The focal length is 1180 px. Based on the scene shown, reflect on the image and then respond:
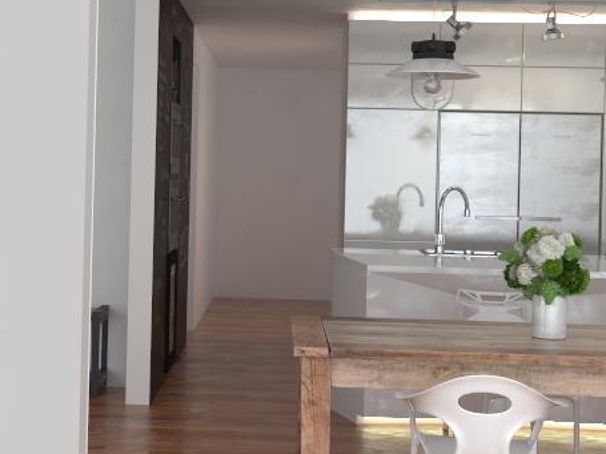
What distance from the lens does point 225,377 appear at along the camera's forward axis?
7.82 meters

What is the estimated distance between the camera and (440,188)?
8301 mm

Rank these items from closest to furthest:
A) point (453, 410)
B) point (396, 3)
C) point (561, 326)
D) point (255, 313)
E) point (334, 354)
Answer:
1. point (453, 410)
2. point (334, 354)
3. point (561, 326)
4. point (396, 3)
5. point (255, 313)

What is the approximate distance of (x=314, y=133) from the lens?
12857 mm

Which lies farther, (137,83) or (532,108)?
(532,108)

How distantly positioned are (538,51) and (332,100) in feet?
15.6

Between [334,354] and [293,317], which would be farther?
[293,317]

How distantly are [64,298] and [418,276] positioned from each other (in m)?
4.22

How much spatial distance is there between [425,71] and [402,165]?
3809 millimetres

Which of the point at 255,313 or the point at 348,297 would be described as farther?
the point at 255,313

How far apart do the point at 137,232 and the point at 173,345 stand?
1543 mm

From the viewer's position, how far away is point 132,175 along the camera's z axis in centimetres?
675

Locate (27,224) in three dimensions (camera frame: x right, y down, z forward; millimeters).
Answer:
(-549, -5, 2321)

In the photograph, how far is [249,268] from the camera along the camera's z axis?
42.4 feet

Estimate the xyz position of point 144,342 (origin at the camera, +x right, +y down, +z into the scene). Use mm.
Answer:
(-914, 667, 6789)

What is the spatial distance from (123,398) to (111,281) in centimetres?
77

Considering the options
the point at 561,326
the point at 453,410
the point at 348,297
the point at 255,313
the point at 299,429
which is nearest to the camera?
the point at 453,410

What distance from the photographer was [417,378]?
427 centimetres

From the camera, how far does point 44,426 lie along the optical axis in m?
2.34

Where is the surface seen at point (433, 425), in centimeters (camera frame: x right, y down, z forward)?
(70, 108, 656)

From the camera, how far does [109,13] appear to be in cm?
724

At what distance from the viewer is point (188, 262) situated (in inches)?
395

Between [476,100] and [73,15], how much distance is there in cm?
620
